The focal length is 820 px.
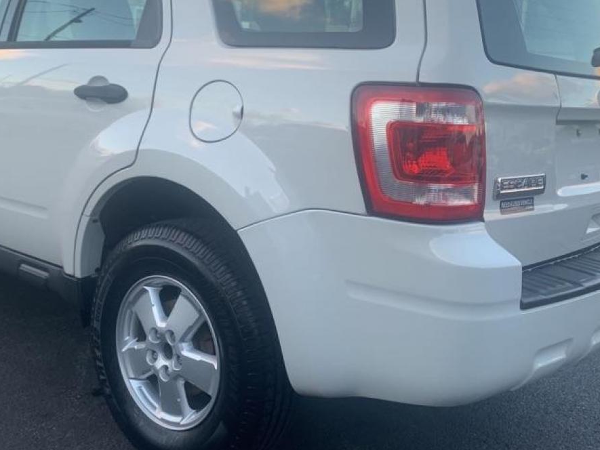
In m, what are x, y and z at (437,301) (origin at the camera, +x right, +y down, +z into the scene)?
(0.36, 0.20, 2.16)

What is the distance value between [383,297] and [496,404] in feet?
5.38

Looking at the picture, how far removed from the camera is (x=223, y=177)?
2449mm

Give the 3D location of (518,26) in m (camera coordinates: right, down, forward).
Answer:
(0.66, -0.60, 2.50)

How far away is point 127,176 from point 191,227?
1.03 feet

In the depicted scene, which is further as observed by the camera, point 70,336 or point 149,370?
point 70,336

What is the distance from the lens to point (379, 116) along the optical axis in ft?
7.26

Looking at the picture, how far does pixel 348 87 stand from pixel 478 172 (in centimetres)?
42

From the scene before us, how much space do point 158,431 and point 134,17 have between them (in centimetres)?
149

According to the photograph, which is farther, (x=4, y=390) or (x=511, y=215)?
(x=4, y=390)

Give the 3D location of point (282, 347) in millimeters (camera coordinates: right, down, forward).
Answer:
(-53, 361, 2406)

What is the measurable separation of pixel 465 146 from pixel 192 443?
1.30m

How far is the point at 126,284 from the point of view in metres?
2.83

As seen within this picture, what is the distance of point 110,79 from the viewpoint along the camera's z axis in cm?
285

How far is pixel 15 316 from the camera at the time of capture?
414 cm

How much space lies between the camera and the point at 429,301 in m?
2.18

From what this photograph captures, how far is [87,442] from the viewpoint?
295 centimetres

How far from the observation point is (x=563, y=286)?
2.50 meters

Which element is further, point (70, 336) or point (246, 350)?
point (70, 336)

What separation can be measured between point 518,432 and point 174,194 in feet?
5.70

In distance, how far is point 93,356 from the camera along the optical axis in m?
3.02

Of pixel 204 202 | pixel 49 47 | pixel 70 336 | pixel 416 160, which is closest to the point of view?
pixel 416 160

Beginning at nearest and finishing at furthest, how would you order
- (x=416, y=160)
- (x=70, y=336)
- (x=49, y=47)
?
(x=416, y=160) < (x=49, y=47) < (x=70, y=336)
